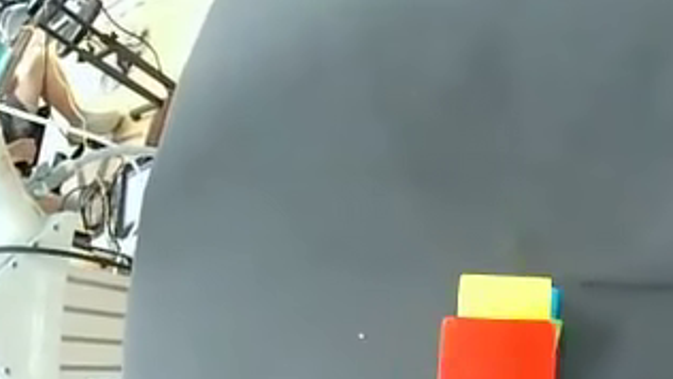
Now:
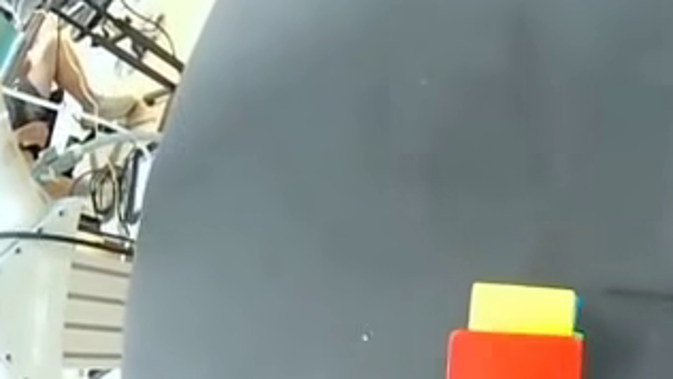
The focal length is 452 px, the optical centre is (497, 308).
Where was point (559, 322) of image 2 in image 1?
[537, 308]
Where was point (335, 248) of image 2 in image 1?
[328, 253]
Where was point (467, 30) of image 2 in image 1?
[447, 44]
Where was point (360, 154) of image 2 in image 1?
[350, 164]
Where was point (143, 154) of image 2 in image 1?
[133, 168]
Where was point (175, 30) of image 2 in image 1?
[160, 45]
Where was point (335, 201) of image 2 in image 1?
[326, 209]
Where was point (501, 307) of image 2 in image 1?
[486, 296]
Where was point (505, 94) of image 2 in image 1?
[485, 104]
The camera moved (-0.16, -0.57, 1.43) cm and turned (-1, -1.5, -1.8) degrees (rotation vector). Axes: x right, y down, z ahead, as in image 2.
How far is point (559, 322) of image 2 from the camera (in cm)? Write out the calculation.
Same point in image 1: (537, 308)
Lens distortion: small
With the camera's turn undone = (537, 308) rotated by (1, 1.5, 1.8) degrees = (549, 302)
Shift in y = 302 - 322 = -20 px
Pixels from centre = 302 - 308 = -6 px
Depth = (focal length × move down - pixels from centre × move ahead) / shift = (452 × (-0.57) - (-6) × 1.43) / (-20) = (-257.64 - (-8.58)) / (-20) = -249.06 / (-20) = 12.5 cm
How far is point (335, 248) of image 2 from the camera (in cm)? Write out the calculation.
Same point in image 1: (328, 253)
Lens distortion: too large to triangulate
Depth by eye ≈ 23.6 cm
